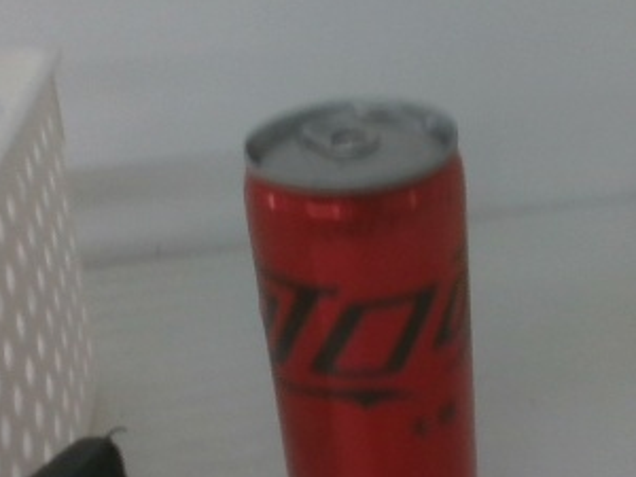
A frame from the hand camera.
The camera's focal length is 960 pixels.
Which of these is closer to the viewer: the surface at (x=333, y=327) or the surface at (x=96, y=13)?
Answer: The surface at (x=333, y=327).
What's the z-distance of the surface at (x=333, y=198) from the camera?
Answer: 213 millimetres.
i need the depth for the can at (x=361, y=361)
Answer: 231 millimetres.
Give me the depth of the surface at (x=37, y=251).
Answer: 307 millimetres.
